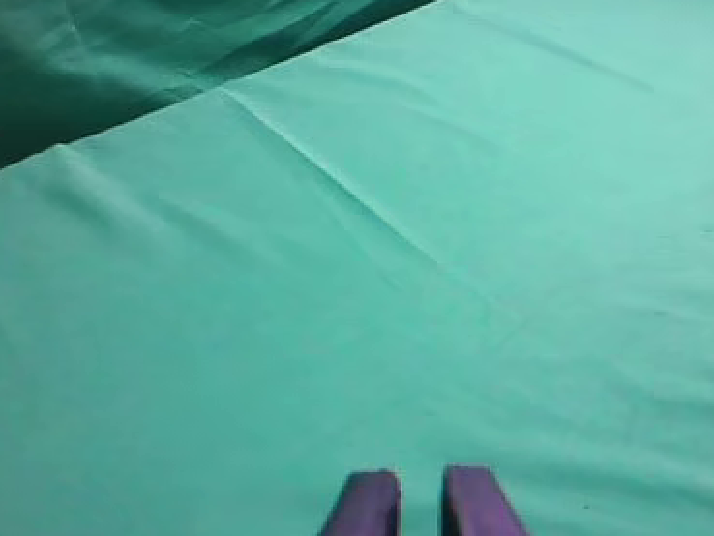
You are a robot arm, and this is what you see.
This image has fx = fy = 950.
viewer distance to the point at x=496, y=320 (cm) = 50
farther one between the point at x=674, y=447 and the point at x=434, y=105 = point at x=434, y=105
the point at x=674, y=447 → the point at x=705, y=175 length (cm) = 22
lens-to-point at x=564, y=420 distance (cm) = 44
